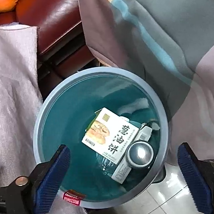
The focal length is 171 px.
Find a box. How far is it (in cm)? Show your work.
Position in the image: (109, 138)
Edges: (98, 153), (122, 116)
Apparent span = sqrt((122 - 98)^2 + (153 - 116)^2) = 44 px
True span ≈ 9.8 cm
Depth = focal length * true span / apparent span = 171 * 9.8 / 44 = 38.1 cm
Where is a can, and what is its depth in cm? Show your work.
Position in the image: (140, 155)
Edges: (136, 168), (143, 141)
Apparent span = sqrt((143 - 136)^2 + (168 - 141)^2) = 28 px
True span ≈ 5.2 cm
Depth = focal length * true span / apparent span = 171 * 5.2 / 28 = 31.8 cm
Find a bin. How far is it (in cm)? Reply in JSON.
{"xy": [98, 71], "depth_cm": 29.2}
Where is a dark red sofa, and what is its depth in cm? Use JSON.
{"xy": [48, 0], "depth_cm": 48.4}
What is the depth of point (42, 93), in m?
0.683
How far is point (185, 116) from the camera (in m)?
0.173
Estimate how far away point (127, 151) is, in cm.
31.2
